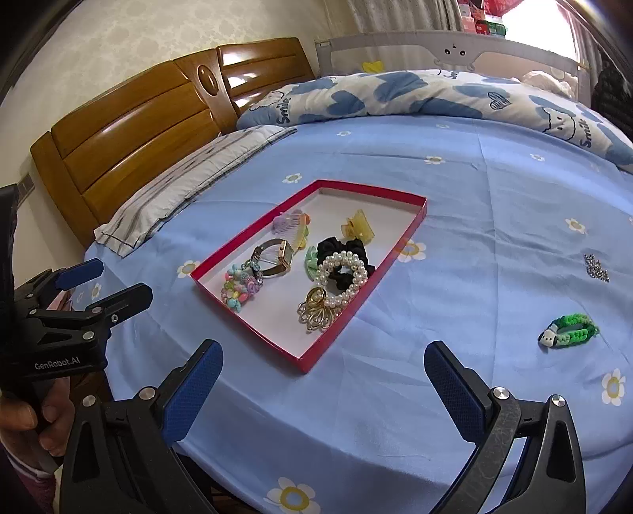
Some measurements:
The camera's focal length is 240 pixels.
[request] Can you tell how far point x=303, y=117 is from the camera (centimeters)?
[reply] approximately 85.8 centimeters
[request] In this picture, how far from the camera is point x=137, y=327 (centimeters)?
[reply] approximately 29.1 centimeters
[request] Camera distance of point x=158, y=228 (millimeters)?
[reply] approximately 512 millimeters
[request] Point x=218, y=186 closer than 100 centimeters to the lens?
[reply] yes
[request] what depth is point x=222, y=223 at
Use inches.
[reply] approximately 17.6 inches
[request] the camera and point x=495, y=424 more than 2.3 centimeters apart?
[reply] yes
